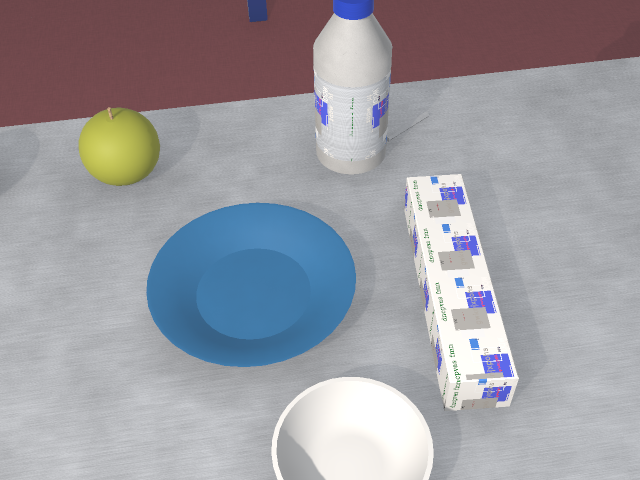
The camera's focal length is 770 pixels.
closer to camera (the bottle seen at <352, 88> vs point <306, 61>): bottle seen at <352, 88>
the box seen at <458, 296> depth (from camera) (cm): 51.3
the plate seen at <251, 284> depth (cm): 56.4
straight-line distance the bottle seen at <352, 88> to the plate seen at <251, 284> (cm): 16.6
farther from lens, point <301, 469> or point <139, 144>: point <139, 144>
